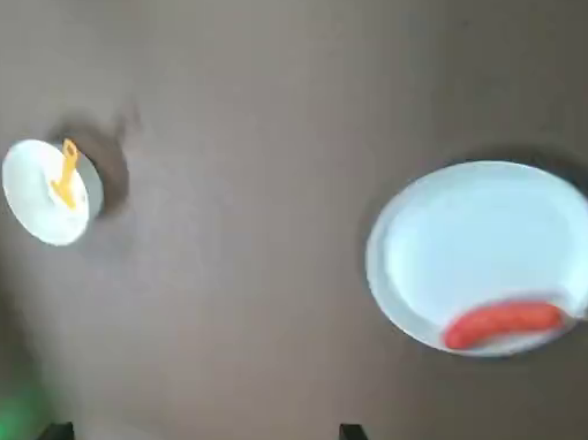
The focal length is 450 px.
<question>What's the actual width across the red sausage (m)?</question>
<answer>0.026 m</answer>
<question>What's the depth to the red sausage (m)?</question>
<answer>0.386 m</answer>
